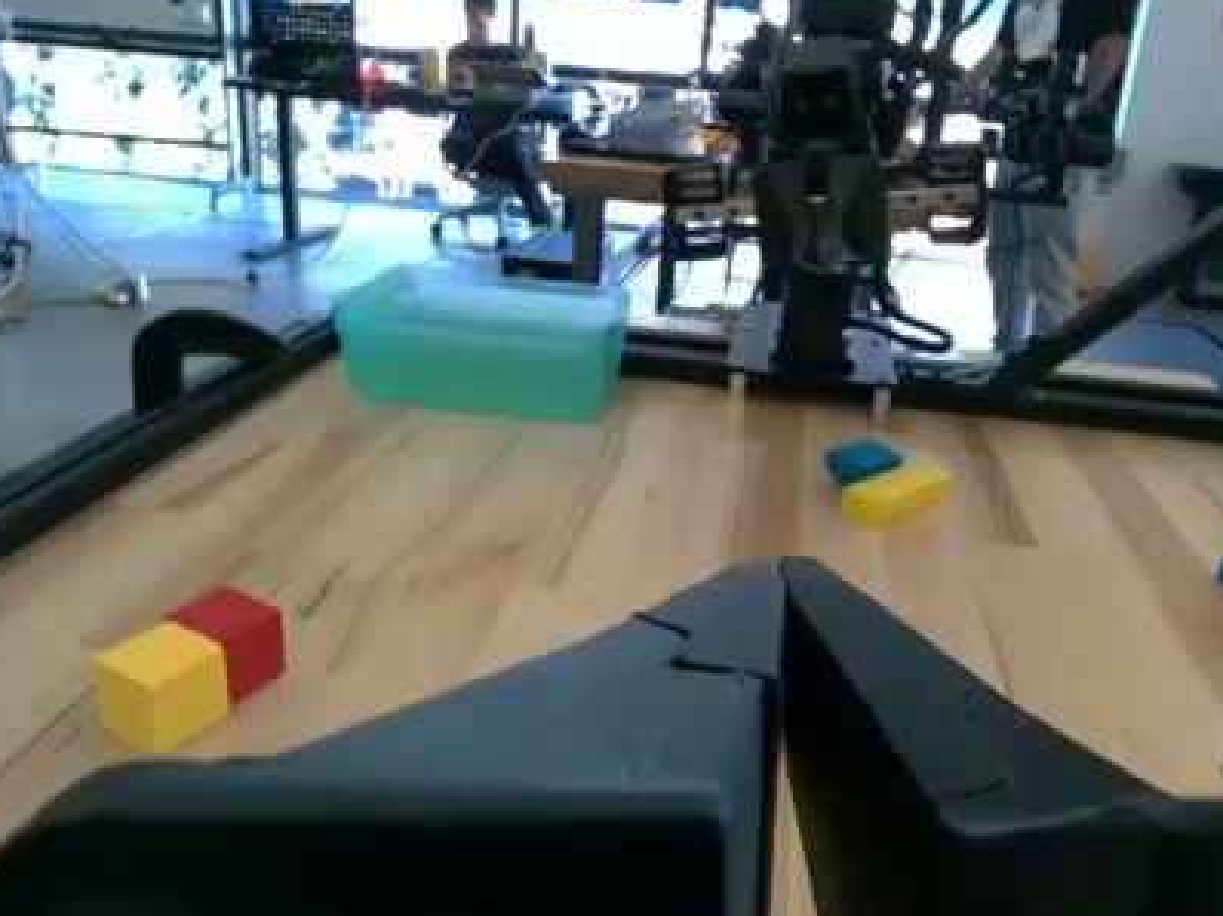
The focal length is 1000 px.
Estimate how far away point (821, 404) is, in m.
0.743
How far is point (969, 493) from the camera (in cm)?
61.0
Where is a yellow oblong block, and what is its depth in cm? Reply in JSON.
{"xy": [892, 496], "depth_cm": 56.4}
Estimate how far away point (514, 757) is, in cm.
5.9
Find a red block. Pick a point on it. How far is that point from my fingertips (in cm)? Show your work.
Where the fingertips would meet: at (772, 606), depth ≈ 11.0 cm
Red block: at (228, 616), depth ≈ 37.4 cm
Forward = object depth − fingertip depth = 37.4 − 11.0 = 26.4 cm
Right of the fingertips ≈ -18.0 cm
Down from the fingertips ≈ 5.0 cm
Total distance = √(forward² + right² + down²) = √(26.4² + (-18.0)² + 5.0²) = 32.3 cm
